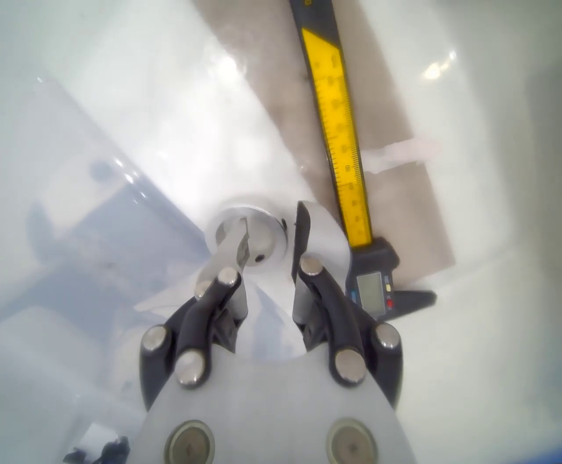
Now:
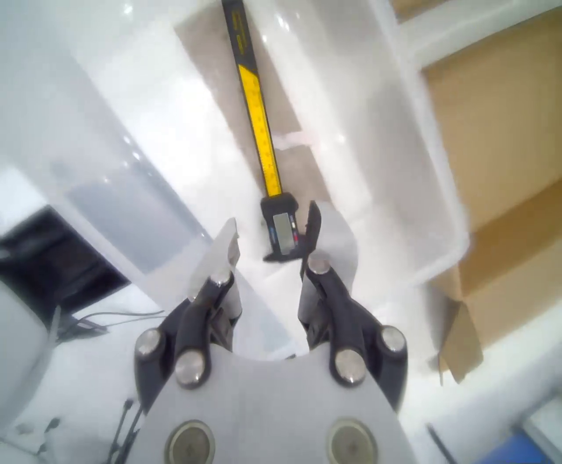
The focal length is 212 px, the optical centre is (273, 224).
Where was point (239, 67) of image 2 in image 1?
[305, 34]
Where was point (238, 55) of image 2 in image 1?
[302, 9]
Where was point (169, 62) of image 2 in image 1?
[179, 45]
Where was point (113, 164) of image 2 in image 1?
[128, 212]
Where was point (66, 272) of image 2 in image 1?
hidden
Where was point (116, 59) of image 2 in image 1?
[99, 56]
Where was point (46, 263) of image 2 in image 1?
hidden
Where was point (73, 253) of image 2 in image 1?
hidden
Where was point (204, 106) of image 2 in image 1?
[245, 114]
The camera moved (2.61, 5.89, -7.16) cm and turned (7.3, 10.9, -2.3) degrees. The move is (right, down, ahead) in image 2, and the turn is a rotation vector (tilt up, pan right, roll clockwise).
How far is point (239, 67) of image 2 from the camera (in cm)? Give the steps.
Same point in image 1: (305, 34)
Lens distortion: too large to triangulate
Depth by eye ≈ 16.4 cm
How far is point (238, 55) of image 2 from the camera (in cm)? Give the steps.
Same point in image 1: (302, 9)
Lens distortion: too large to triangulate
Depth by eye ≈ 16.2 cm
